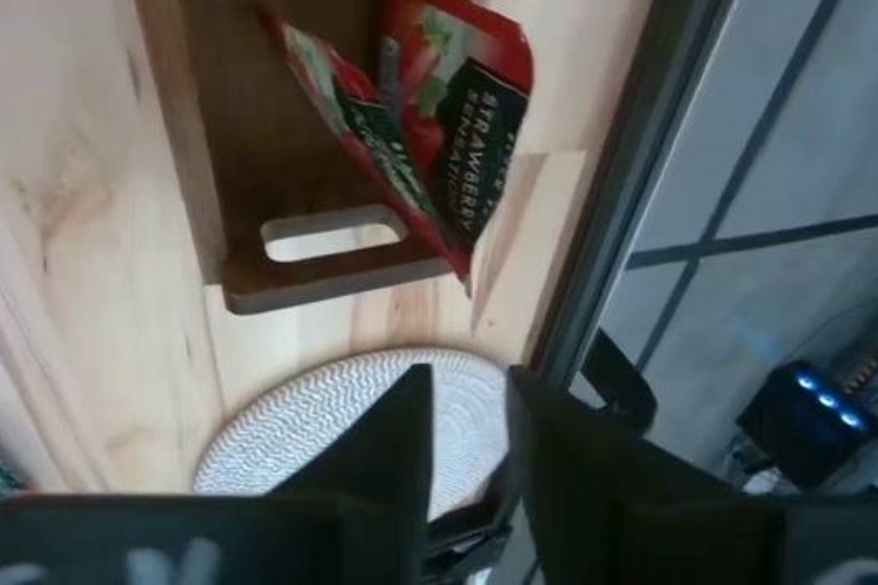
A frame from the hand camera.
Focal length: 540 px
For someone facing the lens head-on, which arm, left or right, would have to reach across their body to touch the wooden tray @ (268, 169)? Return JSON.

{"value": "left"}

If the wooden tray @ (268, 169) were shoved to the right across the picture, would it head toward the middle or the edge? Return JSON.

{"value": "the middle"}

